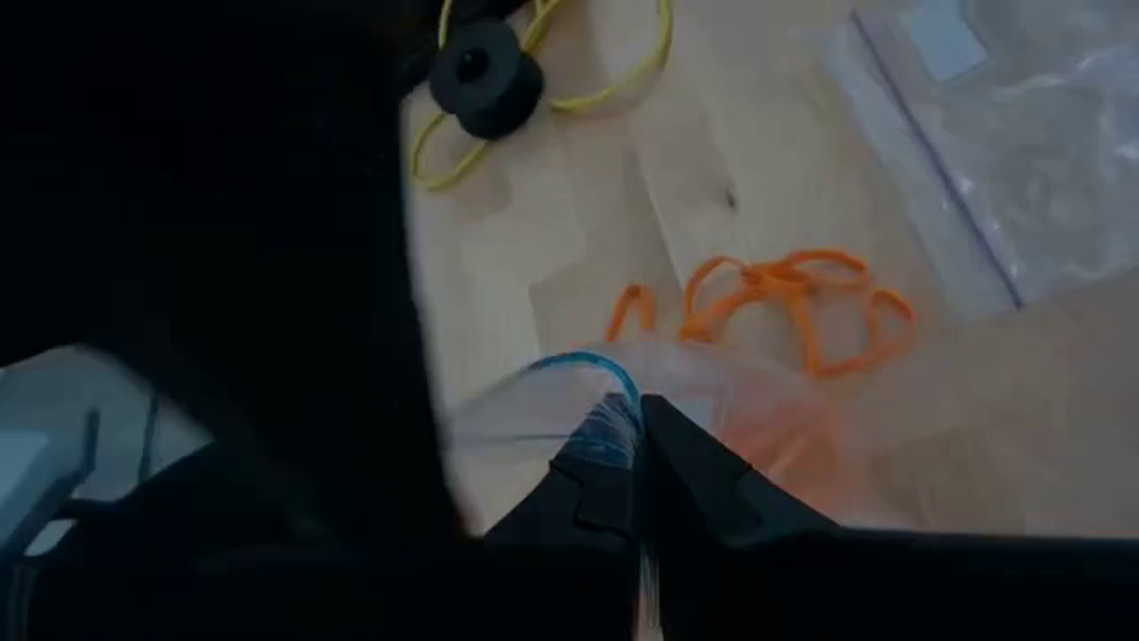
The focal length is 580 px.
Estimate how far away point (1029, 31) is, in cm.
23.5
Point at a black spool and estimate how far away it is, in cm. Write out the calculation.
Pixel: (488, 82)
Edge pixels: (448, 40), (528, 119)
Size in the image = √((528 − 448)² + (119 − 40)²) = 112 px
Actual size ≈ 7.5 cm
Distance = focal length × actual size ÷ size in the image = 580 × 7.5 ÷ 112 = 38.8 cm
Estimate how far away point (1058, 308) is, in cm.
20.2
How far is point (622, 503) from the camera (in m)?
0.065
